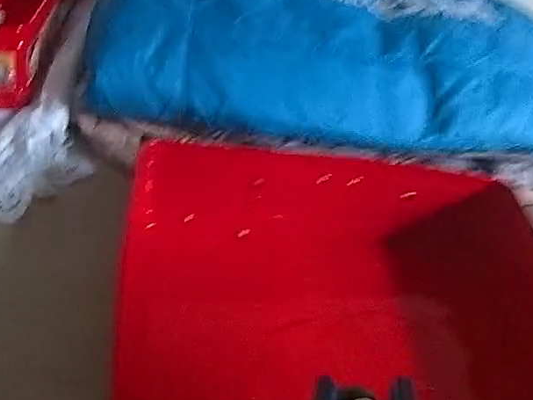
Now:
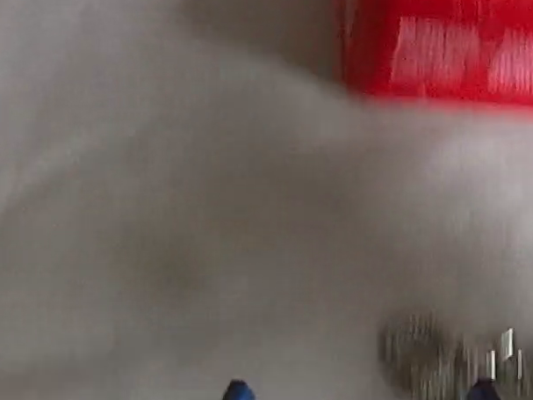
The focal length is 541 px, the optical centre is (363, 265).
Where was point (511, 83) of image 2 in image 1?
out of view
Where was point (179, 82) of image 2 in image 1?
out of view
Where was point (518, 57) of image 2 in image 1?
out of view
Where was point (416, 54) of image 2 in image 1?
out of view
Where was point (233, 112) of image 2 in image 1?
out of view
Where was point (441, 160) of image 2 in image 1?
out of view
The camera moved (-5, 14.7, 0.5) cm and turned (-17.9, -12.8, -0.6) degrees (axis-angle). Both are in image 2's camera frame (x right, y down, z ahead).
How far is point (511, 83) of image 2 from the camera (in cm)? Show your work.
Match in image 1: out of view, so can't triangulate
Estimated depth ≈ 22.7 cm
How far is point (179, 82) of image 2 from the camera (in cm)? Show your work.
Match in image 1: out of view, so can't triangulate
Estimated depth ≈ 22.7 cm
